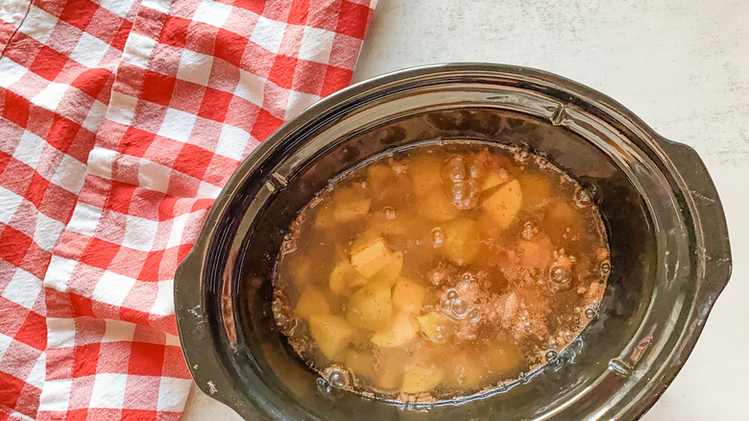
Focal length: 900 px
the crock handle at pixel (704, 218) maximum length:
9.3 cm.
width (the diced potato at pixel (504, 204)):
2.3 cm.
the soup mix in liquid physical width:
23.6 cm.
